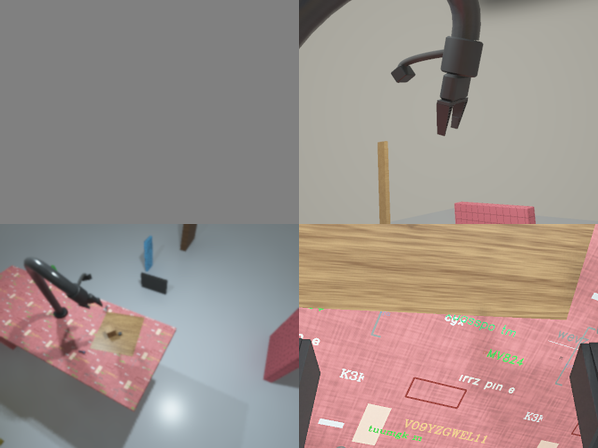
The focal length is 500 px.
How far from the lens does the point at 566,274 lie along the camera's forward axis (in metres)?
0.413

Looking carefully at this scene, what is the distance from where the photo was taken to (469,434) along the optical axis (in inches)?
18.69

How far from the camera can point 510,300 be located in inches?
16.21

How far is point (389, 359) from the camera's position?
0.413 meters

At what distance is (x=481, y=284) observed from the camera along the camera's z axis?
39.8cm

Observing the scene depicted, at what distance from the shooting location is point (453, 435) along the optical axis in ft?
1.546

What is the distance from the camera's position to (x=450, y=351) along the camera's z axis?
42.4 centimetres

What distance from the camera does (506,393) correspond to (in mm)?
462
